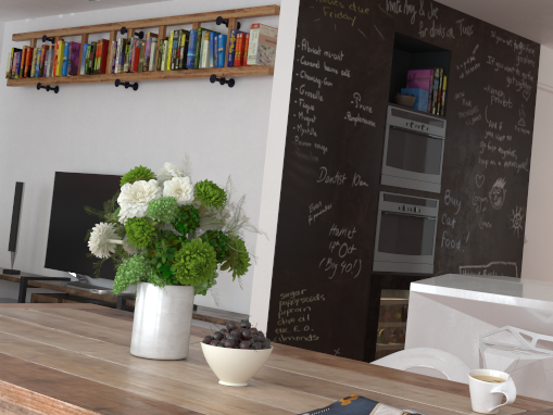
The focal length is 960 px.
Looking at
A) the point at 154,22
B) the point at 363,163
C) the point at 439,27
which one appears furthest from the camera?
the point at 154,22

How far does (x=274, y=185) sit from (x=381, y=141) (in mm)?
843

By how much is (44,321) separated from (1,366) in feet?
2.56

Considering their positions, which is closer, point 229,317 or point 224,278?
point 229,317

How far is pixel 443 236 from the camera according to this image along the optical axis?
6038 millimetres

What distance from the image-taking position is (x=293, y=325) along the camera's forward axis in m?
5.13

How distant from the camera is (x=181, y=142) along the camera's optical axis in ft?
21.2

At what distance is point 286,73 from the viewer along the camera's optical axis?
5049 mm

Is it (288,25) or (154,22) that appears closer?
(288,25)

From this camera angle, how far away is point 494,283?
3993 millimetres

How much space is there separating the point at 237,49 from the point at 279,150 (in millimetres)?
1111

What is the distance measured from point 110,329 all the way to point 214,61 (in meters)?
3.62

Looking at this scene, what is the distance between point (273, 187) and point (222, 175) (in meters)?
1.16

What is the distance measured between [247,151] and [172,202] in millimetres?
3877

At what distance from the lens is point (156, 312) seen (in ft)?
7.19

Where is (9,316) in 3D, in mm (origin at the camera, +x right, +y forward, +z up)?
(-735, 2751, -300)

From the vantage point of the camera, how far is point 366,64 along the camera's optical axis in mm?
5416

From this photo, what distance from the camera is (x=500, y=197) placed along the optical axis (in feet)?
21.3

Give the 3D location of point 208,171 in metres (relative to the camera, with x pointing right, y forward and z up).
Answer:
(-0.44, 6.26, 0.24)

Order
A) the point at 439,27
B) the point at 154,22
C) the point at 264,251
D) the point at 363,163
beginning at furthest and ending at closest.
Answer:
the point at 154,22 > the point at 439,27 > the point at 363,163 > the point at 264,251

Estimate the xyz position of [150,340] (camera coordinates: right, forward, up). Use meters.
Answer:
(-0.28, 2.19, -0.30)

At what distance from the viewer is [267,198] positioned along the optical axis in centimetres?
507

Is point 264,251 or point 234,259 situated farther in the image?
point 264,251
